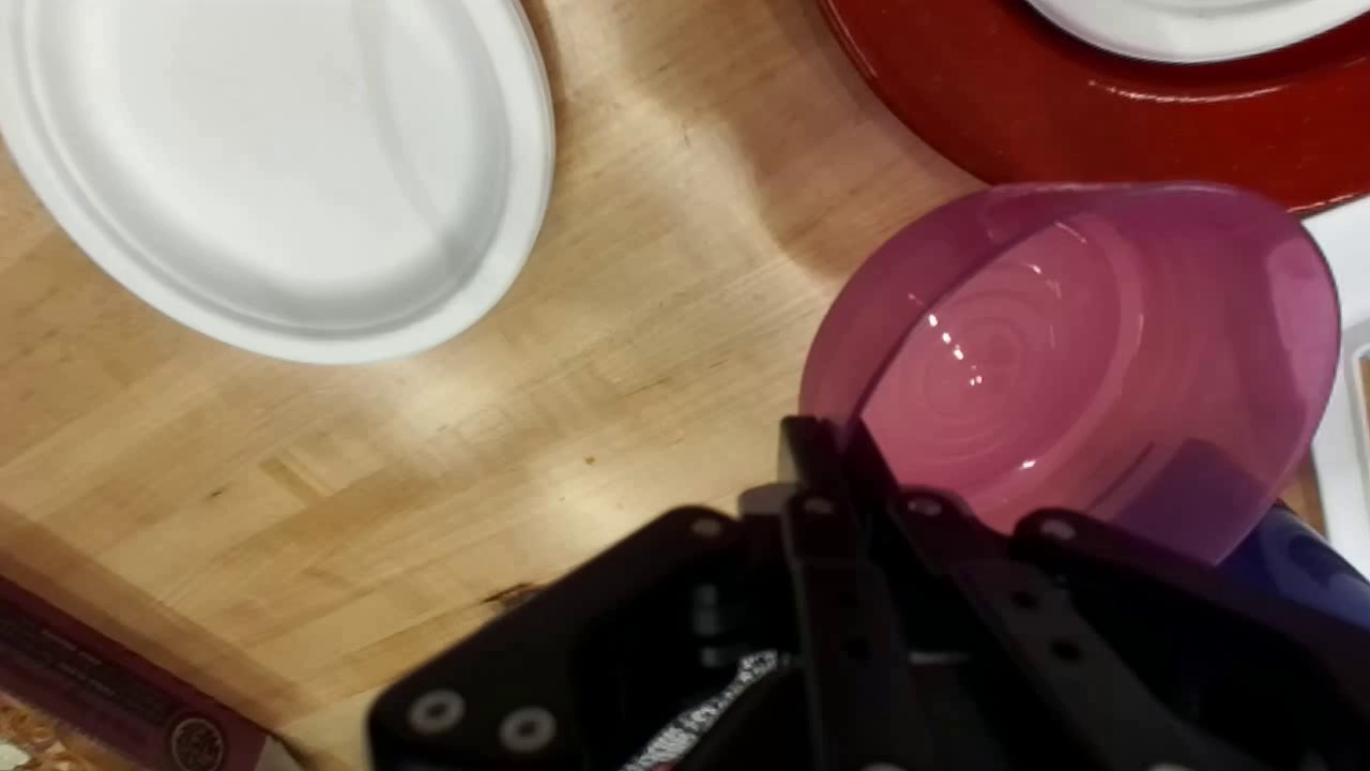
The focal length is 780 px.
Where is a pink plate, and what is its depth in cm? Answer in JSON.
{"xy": [1071, 353], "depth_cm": 20.1}
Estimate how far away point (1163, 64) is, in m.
0.209
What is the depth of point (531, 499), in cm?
31.6
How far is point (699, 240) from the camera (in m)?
0.252
